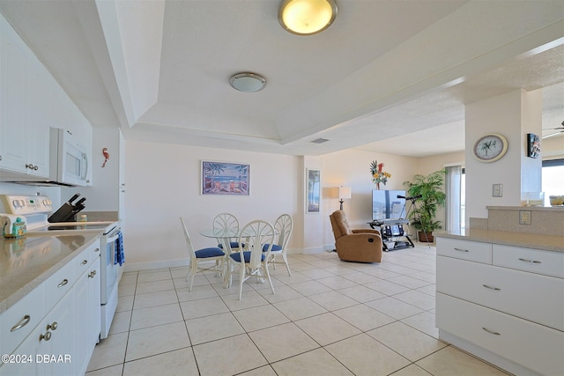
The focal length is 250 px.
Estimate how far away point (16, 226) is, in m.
1.719
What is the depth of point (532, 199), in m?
2.379
